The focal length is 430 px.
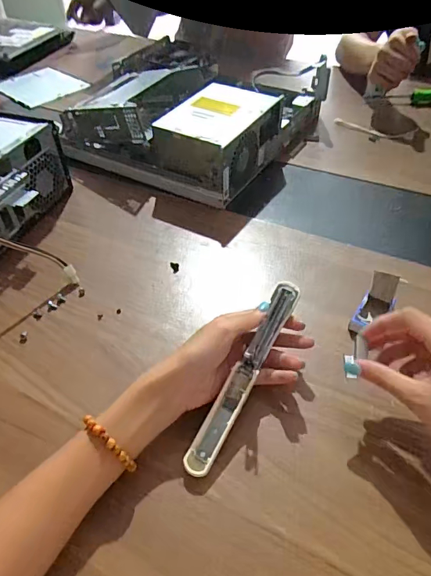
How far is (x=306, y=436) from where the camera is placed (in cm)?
34.3

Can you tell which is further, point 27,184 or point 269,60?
point 269,60

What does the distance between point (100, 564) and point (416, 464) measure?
235mm

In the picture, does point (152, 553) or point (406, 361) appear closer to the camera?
point (152, 553)

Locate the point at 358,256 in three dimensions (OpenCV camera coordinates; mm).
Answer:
(162, -36, 488)

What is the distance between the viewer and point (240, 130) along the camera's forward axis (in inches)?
21.02

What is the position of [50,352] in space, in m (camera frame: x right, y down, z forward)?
(-0.158, 0.062, 0.410)

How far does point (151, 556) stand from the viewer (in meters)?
0.285

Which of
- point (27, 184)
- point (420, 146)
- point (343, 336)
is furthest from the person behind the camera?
point (420, 146)

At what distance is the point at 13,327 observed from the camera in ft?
1.417

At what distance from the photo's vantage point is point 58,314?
1.450ft

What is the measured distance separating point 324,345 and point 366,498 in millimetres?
133

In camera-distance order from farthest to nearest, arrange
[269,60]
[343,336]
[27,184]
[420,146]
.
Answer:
1. [269,60]
2. [420,146]
3. [27,184]
4. [343,336]

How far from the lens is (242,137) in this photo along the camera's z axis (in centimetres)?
53.5

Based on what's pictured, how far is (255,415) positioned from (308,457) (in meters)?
0.052

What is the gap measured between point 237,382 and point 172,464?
3.19 inches

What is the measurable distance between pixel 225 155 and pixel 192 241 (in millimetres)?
112

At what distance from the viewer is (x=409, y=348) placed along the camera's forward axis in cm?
34.1

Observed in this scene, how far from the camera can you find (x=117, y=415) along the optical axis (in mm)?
308

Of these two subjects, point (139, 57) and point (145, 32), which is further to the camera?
point (145, 32)

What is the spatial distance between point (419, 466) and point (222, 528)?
154mm

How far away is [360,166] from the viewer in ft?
2.072

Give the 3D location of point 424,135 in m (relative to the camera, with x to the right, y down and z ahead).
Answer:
(0.328, -0.238, 0.672)
